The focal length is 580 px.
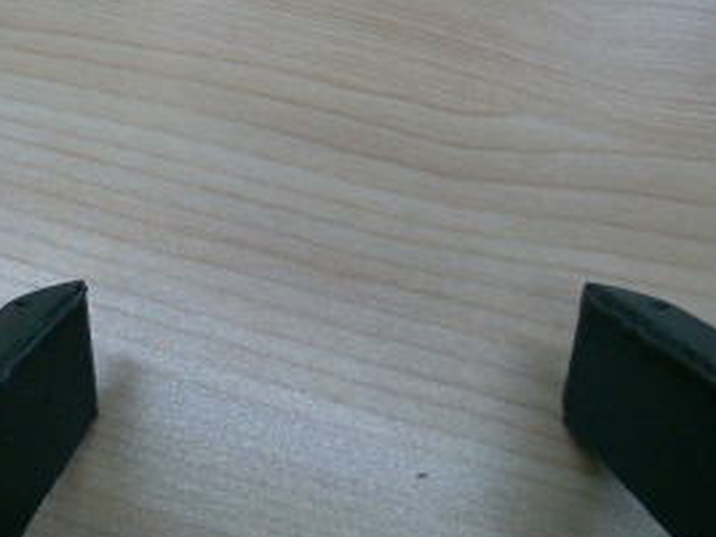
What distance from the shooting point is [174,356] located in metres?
0.10

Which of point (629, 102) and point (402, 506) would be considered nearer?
point (402, 506)

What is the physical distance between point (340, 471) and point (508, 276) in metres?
0.05

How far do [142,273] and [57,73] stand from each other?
0.06m

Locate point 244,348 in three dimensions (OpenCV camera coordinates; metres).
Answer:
(-0.021, 0.015, 0.105)

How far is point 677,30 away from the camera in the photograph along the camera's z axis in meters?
0.16

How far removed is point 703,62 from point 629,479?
11.9 cm

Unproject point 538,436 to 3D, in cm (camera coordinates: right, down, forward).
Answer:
(3.1, 2.9, 10.5)

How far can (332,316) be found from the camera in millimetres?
111

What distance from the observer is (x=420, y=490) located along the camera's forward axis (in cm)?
9.8

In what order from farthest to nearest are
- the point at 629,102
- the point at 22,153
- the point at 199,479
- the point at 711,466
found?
the point at 629,102
the point at 22,153
the point at 199,479
the point at 711,466

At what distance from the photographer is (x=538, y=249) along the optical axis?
4.86 inches

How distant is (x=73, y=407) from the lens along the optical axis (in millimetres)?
76

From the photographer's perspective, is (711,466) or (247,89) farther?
(247,89)

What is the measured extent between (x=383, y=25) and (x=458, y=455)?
10.7cm

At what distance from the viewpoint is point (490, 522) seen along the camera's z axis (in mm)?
97

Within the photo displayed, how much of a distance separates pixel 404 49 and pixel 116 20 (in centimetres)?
7.4

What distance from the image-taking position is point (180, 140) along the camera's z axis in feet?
0.41

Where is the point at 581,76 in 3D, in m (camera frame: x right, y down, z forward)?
(0.053, -0.046, 0.149)

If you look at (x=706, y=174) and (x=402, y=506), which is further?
(x=706, y=174)

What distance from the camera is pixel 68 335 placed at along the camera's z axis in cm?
7.4

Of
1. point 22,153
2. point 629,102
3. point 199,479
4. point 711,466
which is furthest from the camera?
point 629,102

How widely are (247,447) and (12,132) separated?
89mm
